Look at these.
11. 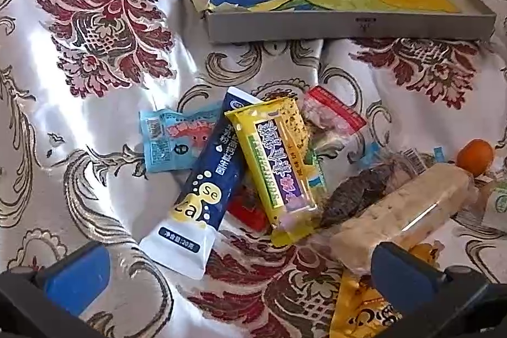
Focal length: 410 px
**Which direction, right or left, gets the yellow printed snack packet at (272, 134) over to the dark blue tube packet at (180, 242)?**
left

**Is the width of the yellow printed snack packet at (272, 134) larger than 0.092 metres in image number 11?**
No.

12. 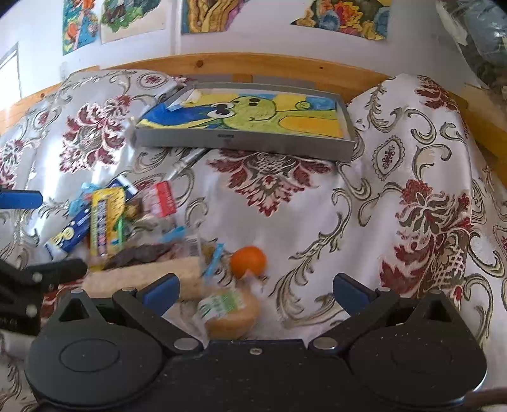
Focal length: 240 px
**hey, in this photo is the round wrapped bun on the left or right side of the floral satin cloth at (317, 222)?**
left

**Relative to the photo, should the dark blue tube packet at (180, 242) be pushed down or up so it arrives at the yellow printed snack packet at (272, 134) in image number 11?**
up

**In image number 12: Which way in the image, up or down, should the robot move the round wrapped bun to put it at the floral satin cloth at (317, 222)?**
up

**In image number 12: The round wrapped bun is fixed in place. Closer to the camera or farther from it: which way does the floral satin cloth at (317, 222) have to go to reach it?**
closer

